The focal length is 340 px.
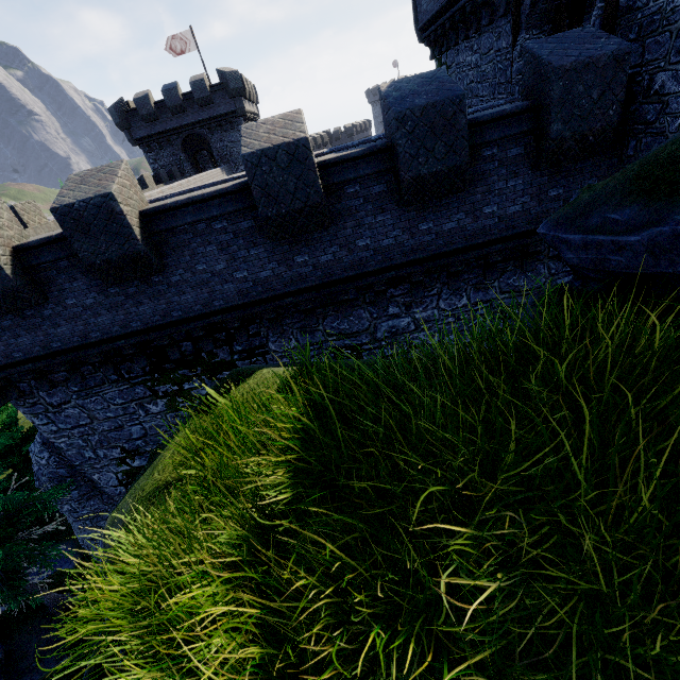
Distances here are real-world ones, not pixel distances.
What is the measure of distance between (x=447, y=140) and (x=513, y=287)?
15.3 ft

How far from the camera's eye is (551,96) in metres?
6.42

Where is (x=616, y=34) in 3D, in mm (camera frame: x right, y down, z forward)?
(5632, -6215, 6918)

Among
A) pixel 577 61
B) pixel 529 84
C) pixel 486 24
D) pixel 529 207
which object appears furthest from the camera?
pixel 486 24

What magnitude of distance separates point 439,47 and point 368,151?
12.5 metres

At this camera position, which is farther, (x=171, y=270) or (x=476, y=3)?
(x=476, y=3)

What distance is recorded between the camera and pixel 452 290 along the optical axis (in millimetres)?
9195

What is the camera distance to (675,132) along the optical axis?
627 centimetres

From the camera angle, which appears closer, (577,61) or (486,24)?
(577,61)

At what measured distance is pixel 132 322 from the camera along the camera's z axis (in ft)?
28.3

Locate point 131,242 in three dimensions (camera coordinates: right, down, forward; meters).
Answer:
(-4.38, -2.04, 7.14)

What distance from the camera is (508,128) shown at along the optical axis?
23.0 ft

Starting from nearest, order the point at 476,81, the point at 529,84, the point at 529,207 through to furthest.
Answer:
the point at 529,84 < the point at 529,207 < the point at 476,81

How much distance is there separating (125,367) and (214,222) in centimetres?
536

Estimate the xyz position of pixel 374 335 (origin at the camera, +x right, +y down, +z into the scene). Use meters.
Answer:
(1.01, -0.14, 9.95)

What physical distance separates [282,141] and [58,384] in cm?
947

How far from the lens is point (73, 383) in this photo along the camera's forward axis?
9.79 m

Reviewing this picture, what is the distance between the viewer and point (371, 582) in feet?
5.83

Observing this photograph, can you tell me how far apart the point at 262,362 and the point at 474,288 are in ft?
21.1

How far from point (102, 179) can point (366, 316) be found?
22.1 ft

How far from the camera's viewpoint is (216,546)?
2.54m

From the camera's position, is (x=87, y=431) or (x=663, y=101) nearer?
(x=663, y=101)

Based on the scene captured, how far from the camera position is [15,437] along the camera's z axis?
1925cm
